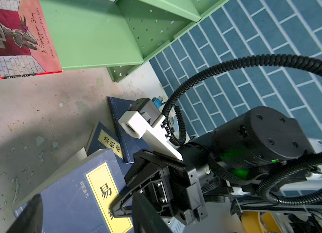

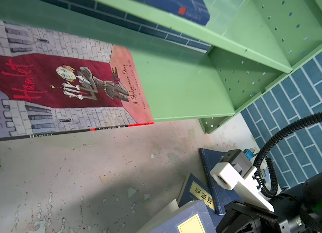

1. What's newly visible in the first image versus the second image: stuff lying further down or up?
down
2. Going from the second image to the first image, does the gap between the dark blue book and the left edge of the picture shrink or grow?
shrink
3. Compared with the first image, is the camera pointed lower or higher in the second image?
higher
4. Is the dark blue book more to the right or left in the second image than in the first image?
right
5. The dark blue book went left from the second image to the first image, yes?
yes
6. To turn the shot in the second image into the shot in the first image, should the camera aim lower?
yes
